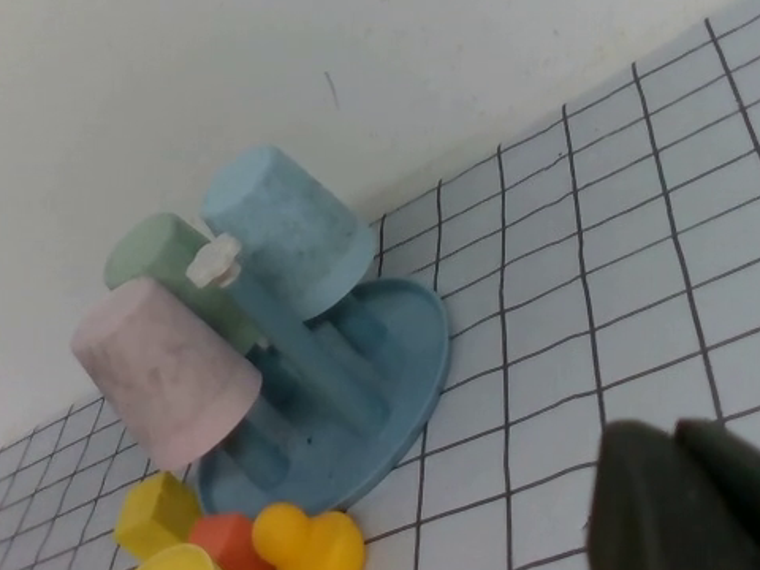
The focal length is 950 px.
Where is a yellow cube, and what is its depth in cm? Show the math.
Location: (162, 510)
Opposite edges: (130, 553), (182, 483)
Size in the image = sqrt((182 - 130)**2 + (553 - 483)**2) = 87 px
Physical size ~ 4.4 cm
Depth = focal length * physical size / size in the image = 950 * 4.4 / 87 = 48.0 cm
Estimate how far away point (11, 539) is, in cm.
67.5
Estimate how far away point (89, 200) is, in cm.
63.5
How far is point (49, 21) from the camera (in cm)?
56.3
